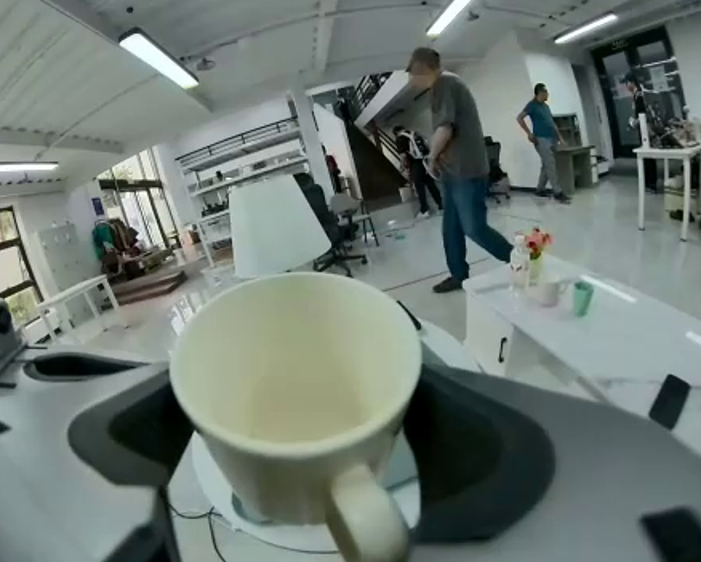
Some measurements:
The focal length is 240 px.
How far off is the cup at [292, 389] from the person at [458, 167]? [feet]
5.2 feet

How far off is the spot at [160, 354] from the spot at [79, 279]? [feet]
11.5 feet

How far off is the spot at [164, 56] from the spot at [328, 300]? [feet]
8.4 feet

